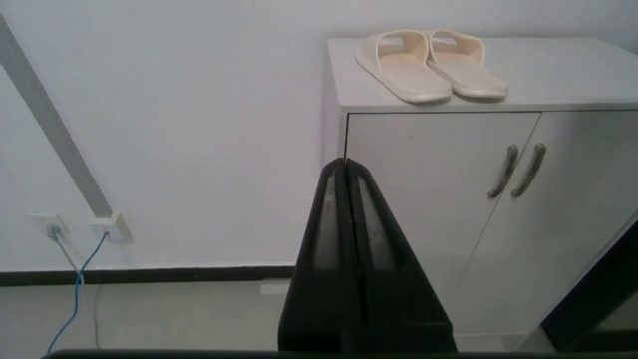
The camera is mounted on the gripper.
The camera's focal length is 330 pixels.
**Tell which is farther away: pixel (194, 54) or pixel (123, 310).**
pixel (123, 310)

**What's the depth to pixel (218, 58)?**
53.6 cm

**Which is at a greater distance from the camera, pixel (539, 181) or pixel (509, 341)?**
pixel (509, 341)

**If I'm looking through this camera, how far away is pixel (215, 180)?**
68.5 cm

